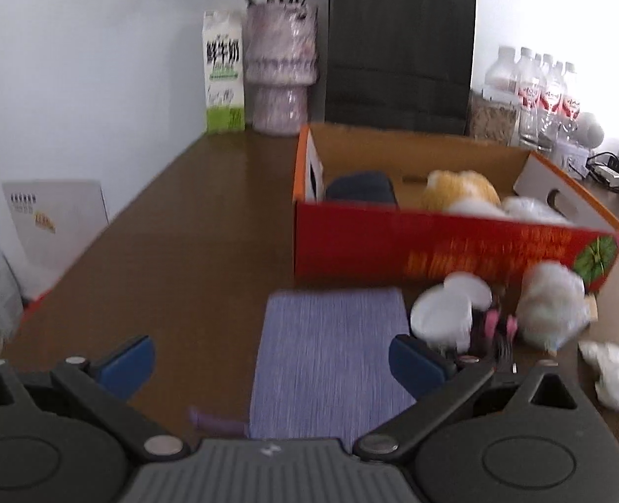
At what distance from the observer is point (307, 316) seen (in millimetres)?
249

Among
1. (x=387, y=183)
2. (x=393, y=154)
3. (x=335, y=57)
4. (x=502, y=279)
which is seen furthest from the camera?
(x=335, y=57)

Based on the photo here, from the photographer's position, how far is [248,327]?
25.6cm

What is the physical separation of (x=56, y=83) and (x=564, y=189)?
3.497ft

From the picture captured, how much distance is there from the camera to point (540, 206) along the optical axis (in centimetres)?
34.5

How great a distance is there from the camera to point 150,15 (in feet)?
2.03

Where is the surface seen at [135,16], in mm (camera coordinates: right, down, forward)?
(-367, -518, 618)

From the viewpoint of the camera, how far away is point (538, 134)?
0.61 meters

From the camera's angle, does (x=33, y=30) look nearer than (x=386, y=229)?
No

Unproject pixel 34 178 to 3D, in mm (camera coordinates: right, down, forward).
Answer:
(-806, -218, 849)

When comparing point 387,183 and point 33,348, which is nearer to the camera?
point 33,348

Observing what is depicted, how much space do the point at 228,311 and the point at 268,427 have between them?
108mm

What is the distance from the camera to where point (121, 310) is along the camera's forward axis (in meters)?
0.26

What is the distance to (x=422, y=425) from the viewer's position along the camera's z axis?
0.07 m

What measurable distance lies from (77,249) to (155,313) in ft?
3.06

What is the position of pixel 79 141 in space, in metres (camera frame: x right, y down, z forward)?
(-0.588, -0.287, 0.785)

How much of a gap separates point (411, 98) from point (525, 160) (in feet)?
0.77

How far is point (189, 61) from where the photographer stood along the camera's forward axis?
67.9 cm

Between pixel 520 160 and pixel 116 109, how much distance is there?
33.01 inches

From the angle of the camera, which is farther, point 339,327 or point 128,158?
point 128,158

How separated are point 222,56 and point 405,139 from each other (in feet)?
1.21

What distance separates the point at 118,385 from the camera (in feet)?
0.33

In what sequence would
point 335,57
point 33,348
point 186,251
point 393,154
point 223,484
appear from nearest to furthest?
point 223,484 < point 33,348 < point 186,251 < point 393,154 < point 335,57
